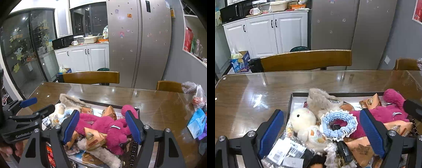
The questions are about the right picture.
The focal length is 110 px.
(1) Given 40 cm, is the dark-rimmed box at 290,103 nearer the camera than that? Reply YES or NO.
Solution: YES
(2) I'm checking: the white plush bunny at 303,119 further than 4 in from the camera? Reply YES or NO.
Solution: YES
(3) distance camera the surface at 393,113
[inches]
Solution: 8.2
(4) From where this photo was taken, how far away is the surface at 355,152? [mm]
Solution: 153
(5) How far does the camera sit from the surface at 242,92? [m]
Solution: 0.317
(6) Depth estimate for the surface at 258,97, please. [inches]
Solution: 12.2
